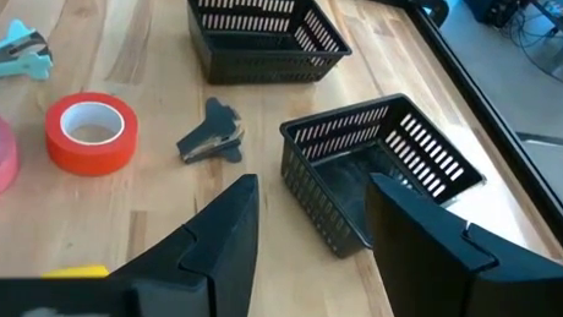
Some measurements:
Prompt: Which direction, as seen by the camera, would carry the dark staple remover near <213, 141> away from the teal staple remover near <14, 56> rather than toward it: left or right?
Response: Right

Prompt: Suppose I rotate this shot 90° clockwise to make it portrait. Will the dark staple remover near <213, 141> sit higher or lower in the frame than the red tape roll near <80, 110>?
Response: Lower

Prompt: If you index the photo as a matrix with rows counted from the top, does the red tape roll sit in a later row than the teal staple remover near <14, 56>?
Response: Yes

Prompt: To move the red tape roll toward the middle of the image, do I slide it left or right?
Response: Right

